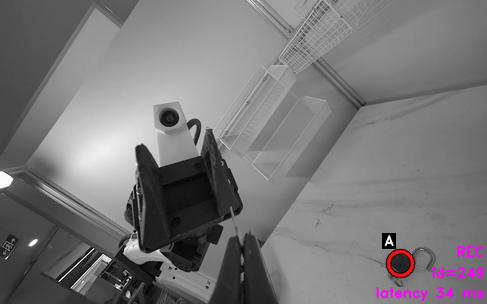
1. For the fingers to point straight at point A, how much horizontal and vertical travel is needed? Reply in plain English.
Move 29.7 centimeters right and 23.3 centimeters down.
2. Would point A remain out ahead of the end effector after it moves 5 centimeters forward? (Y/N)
Y
